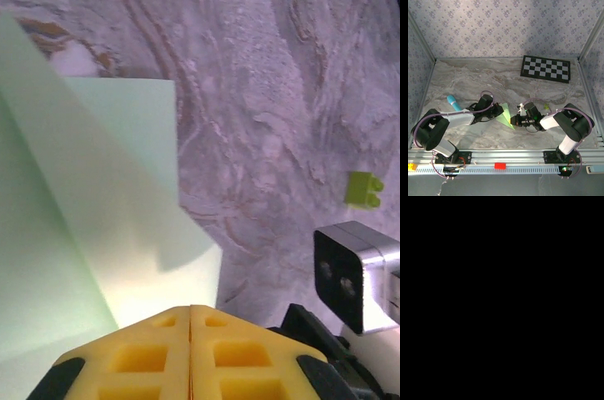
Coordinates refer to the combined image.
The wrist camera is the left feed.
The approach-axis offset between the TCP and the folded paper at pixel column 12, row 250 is 1.6 cm.
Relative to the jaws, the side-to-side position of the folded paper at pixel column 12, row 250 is 5.5 cm left.
